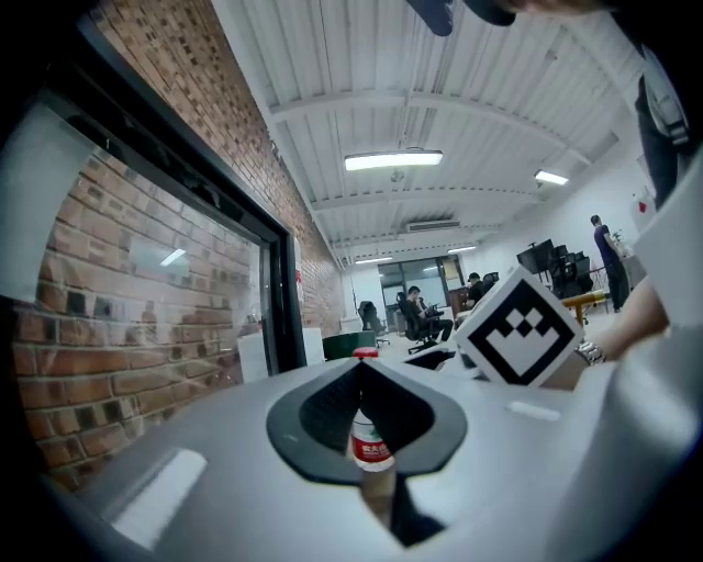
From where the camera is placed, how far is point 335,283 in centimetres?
379.9

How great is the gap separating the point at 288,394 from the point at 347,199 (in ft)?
10.189

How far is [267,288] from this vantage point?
8.51 inches

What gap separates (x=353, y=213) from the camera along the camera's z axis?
3.221 metres

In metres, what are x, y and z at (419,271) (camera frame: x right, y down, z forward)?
(1.700, -0.155, 4.266)

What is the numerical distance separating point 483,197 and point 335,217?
3.201 m

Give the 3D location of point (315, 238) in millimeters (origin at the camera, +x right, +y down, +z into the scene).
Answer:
(-623, -616, 2563)

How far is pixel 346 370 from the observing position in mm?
90

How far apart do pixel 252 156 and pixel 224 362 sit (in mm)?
1286

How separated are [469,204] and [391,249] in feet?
7.328

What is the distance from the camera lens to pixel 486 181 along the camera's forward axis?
254.9cm

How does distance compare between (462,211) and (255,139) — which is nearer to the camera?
(255,139)

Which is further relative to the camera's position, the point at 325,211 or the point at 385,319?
the point at 385,319

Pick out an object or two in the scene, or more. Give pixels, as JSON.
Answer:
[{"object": "bottle", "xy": [372, 438]}]

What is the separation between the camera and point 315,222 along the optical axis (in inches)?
106.25

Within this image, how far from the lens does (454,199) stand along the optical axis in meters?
2.866

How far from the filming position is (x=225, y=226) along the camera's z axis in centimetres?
15.5

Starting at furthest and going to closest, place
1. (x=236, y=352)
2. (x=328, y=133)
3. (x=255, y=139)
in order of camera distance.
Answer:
(x=328, y=133) → (x=255, y=139) → (x=236, y=352)
